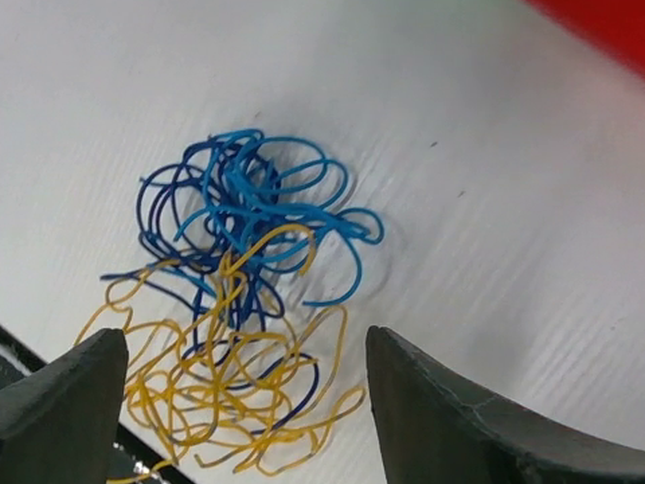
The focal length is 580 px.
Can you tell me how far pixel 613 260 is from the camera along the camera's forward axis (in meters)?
0.206

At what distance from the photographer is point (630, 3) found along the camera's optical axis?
0.169 m

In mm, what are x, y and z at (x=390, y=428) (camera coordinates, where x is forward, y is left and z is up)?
(125, -14, -40)

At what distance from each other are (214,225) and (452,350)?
0.104m

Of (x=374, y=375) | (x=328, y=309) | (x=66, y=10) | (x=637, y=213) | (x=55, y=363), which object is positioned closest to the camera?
(x=55, y=363)

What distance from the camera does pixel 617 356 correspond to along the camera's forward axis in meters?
0.206

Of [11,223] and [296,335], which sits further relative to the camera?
[11,223]

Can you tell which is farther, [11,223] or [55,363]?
[11,223]

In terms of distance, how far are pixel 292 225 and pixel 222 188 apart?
0.103 feet

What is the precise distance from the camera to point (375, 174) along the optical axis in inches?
8.92

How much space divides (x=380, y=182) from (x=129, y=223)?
0.371 feet

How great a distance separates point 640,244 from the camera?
8.04 inches

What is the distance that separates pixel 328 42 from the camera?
9.09 inches

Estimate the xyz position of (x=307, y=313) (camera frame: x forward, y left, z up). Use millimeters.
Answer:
(233, 7, -29)

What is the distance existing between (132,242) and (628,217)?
192mm

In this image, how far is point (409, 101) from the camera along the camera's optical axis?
223 millimetres

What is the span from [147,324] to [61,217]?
0.069m

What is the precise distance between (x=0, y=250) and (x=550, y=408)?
0.836ft

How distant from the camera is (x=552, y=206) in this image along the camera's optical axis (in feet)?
0.692

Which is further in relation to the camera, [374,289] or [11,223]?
[11,223]

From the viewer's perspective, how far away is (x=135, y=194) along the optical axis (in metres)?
0.254

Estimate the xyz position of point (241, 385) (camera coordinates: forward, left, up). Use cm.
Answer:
(23.8, 3.4, -6.0)

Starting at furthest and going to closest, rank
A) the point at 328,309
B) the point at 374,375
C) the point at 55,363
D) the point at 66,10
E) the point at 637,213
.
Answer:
the point at 66,10 > the point at 328,309 > the point at 637,213 > the point at 374,375 > the point at 55,363
